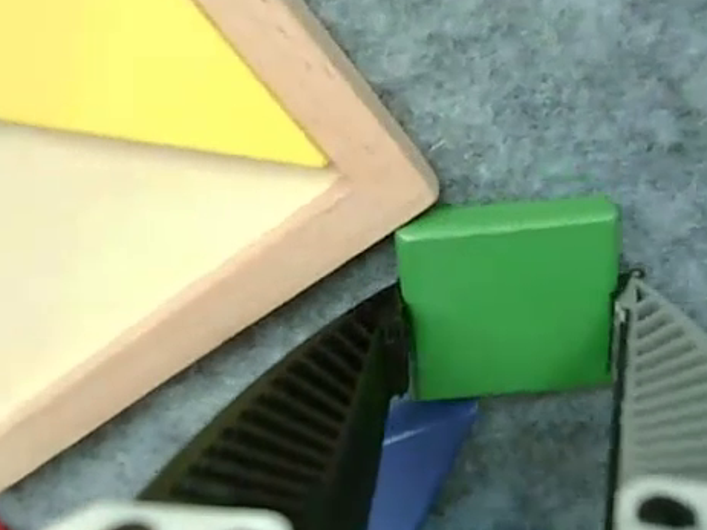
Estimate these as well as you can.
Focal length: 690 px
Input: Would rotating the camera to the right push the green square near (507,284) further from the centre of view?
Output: no
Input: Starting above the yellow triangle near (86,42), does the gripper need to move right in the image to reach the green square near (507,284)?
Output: yes
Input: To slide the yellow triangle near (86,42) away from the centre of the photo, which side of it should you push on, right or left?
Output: right
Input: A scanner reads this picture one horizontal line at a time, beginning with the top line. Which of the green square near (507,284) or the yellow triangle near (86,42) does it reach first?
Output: the yellow triangle
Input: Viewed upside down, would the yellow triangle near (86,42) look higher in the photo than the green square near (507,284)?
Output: no
